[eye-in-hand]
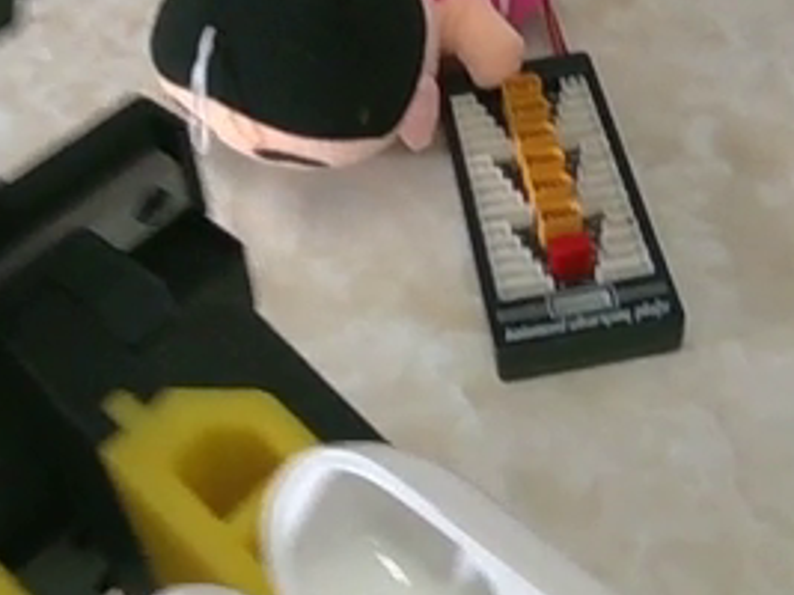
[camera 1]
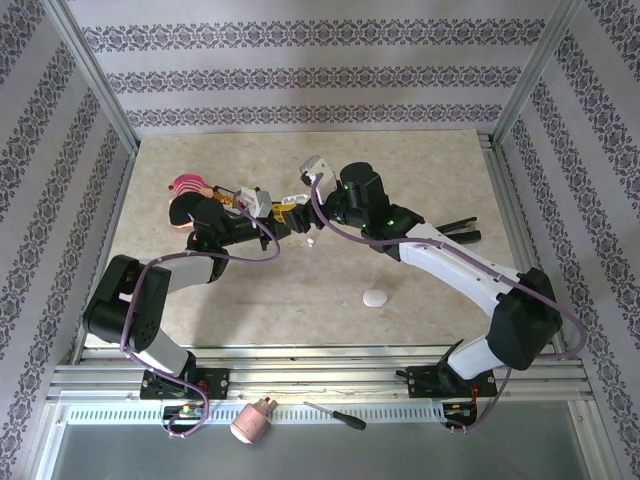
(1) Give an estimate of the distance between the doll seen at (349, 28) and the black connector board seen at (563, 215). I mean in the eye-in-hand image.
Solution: 0.104 metres
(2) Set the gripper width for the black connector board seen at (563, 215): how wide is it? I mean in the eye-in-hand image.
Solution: 0.068 metres
